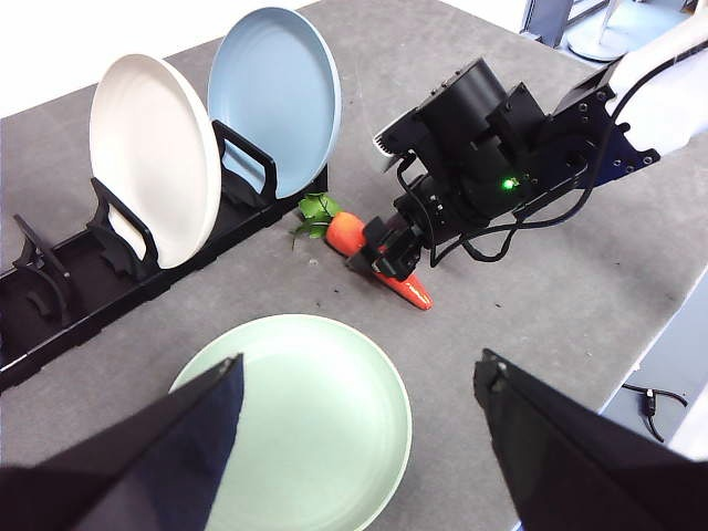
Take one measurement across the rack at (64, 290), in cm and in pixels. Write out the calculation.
Real size ~ 12.1 cm
Edges: (102, 182), (169, 288)
Apparent size = sqrt((169 - 102)**2 + (288 - 182)**2) = 125 px
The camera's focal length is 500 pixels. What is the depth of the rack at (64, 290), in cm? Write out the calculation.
Depth = focal length * real size / apparent size = 500 * 12.1 / 125 = 48.4 cm
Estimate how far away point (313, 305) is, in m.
0.499
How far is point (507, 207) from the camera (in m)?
0.401
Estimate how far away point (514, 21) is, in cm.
150.5
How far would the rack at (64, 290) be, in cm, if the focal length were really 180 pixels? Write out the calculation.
Depth = focal length * real size / apparent size = 180 * 12.1 / 125 = 17.4 cm
